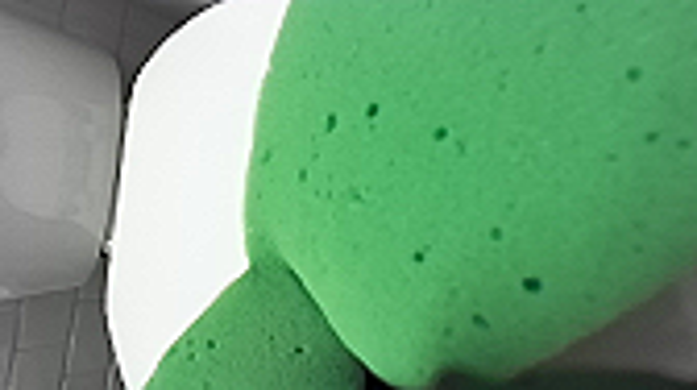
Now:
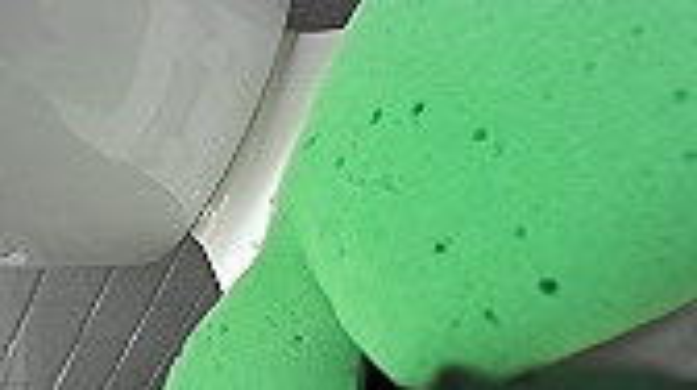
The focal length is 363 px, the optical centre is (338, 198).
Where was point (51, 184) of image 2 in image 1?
out of view
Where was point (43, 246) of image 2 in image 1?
out of view
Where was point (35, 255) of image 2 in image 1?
out of view
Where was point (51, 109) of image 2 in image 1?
out of view
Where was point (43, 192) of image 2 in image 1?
out of view
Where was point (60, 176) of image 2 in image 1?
out of view
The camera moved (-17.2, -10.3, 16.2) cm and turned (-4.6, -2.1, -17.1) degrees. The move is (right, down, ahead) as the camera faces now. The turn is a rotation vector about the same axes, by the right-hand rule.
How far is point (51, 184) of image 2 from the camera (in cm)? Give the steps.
Same point in image 1: out of view, so can't triangulate
Estimated depth ≈ 26.1 cm
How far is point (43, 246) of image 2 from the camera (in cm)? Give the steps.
Same point in image 1: out of view, so can't triangulate
Estimated depth ≈ 29.5 cm
